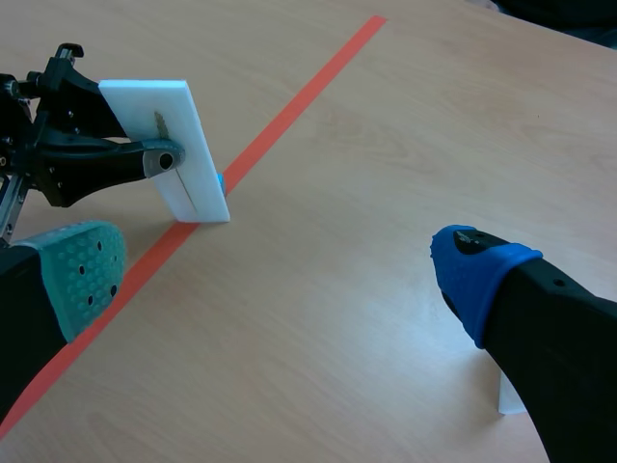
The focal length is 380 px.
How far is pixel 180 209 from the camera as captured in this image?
319mm

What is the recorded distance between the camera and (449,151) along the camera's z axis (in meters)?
0.380

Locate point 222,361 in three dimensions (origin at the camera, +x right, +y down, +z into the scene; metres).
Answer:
(-0.069, 0.098, 0.281)

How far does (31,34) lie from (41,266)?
1.813 feet

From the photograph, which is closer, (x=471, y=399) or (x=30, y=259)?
(x=30, y=259)

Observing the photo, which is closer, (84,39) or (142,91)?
(142,91)

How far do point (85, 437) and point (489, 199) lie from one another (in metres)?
0.376

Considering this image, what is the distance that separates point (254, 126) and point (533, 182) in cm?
28.3

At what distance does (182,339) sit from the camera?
288mm

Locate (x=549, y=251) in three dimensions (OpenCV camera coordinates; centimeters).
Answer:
(20.6, 1.9, 32.6)

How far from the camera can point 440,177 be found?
0.364m

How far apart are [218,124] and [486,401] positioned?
0.349 metres

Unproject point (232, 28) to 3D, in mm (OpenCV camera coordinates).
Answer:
(-105, -257, 478)

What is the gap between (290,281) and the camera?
0.312 meters

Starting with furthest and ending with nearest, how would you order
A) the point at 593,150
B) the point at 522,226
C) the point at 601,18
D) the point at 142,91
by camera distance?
the point at 601,18
the point at 593,150
the point at 522,226
the point at 142,91

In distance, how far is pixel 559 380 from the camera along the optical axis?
74 millimetres

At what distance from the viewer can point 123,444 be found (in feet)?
0.830

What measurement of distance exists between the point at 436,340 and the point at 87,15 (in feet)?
1.887

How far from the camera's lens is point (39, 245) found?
0.277 feet

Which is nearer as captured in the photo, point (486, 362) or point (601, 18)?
point (486, 362)

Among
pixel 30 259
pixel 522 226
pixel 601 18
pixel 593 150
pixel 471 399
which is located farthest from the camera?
pixel 601 18

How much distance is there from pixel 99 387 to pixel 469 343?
0.277 m

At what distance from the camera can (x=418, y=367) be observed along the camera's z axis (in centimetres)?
27.9
